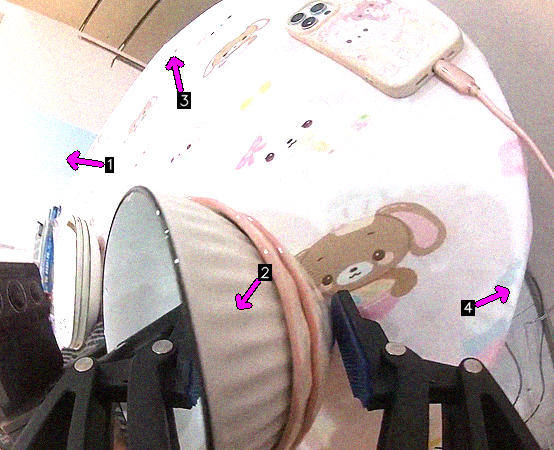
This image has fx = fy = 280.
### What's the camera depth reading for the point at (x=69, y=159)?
Maybe 265.7 centimetres.

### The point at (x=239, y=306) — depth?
Roughly 6.4 centimetres from the viewpoint.

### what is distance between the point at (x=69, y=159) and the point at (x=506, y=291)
roughly 383.6 centimetres

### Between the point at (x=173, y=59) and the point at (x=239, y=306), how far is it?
I get 44.6 centimetres.

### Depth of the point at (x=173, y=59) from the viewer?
Its depth is about 36.5 centimetres.

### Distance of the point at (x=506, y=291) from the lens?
Approximately 8.7 centimetres.

